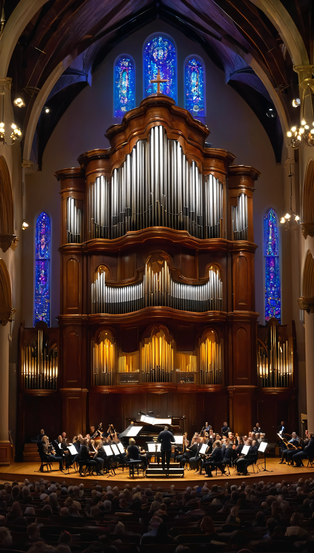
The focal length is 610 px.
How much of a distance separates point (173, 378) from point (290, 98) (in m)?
9.70

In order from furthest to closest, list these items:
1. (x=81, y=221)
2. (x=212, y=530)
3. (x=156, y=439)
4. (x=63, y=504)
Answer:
1. (x=81, y=221)
2. (x=156, y=439)
3. (x=63, y=504)
4. (x=212, y=530)

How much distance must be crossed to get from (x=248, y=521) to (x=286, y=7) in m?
13.9

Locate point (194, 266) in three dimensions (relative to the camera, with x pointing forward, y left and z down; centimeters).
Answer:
(1998, -125, -34)

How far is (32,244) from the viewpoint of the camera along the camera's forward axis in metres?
22.5

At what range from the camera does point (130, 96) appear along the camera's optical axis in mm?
23609

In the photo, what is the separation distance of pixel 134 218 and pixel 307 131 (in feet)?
20.1

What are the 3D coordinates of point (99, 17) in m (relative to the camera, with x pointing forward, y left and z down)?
(20.61, 1.96, -8.78)

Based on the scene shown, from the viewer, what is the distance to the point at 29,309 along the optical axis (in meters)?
22.1

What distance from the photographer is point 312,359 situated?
58.0ft

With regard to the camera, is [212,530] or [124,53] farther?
[124,53]

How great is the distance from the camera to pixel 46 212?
74.7 ft

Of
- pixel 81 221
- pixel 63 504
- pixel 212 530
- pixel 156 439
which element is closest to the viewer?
pixel 212 530

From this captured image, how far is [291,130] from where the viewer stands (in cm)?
1303

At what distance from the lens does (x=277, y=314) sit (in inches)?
869

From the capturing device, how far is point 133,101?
23.5 meters

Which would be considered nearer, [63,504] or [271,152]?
[63,504]

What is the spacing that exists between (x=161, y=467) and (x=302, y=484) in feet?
18.3

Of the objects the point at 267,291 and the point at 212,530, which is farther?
the point at 267,291

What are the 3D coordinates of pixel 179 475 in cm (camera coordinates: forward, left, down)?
(1498, -56, 492)

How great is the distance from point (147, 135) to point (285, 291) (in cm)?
750

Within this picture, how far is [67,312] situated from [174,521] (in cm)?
1282

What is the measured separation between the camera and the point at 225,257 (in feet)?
65.8
